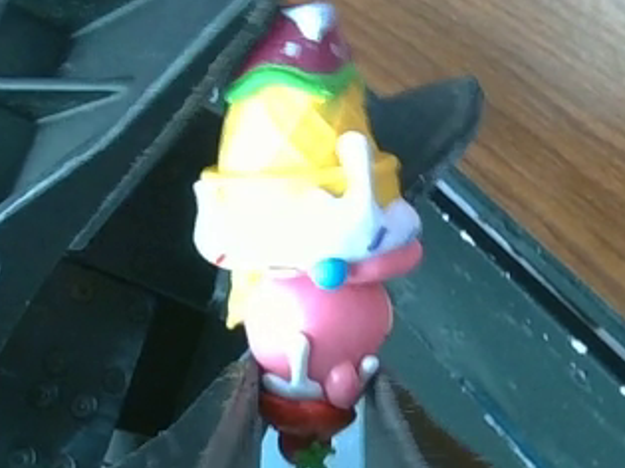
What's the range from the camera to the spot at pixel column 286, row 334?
128 mm

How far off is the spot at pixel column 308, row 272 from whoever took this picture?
125 mm

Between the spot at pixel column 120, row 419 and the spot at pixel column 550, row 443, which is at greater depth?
the spot at pixel column 550, row 443

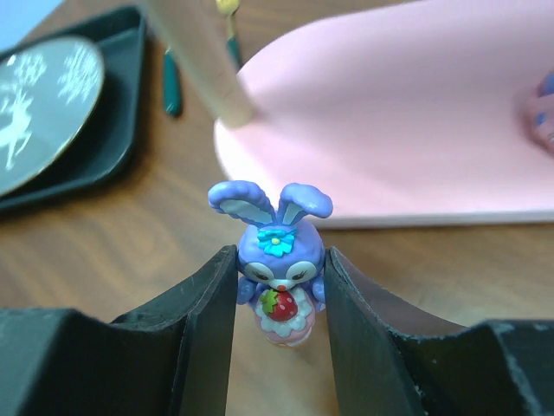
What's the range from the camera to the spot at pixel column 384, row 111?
224 mm

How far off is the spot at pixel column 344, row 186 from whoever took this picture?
210 mm

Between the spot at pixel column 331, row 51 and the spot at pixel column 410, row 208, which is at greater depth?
the spot at pixel column 331, row 51

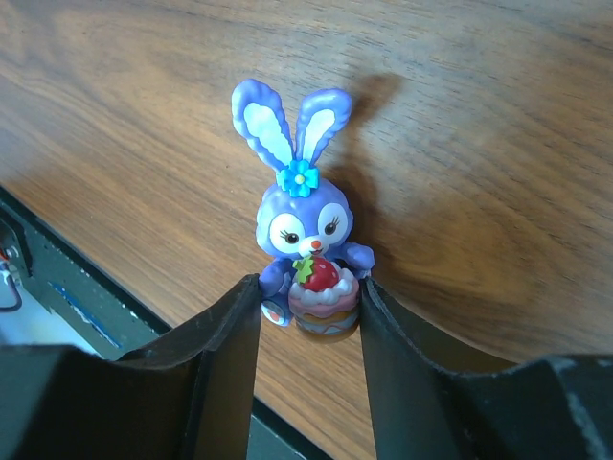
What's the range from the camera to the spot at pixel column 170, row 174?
213 mm

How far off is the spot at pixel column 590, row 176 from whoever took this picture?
103 mm

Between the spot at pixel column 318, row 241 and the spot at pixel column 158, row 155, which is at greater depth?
the spot at pixel column 158, row 155

